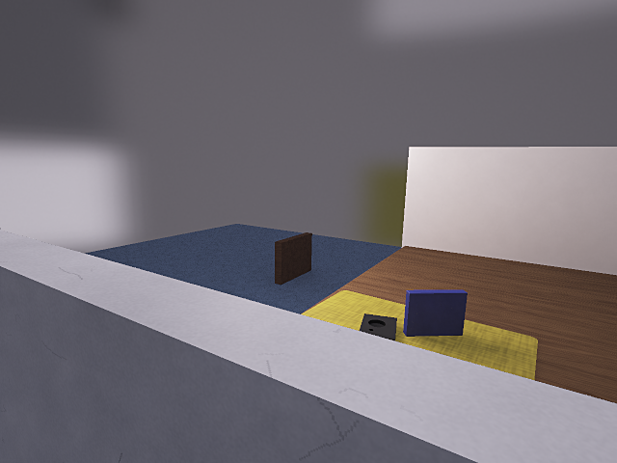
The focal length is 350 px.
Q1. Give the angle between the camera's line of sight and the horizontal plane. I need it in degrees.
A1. 11

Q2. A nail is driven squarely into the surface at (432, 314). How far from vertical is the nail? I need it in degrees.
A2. 90

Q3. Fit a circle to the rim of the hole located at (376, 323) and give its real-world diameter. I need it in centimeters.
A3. 3

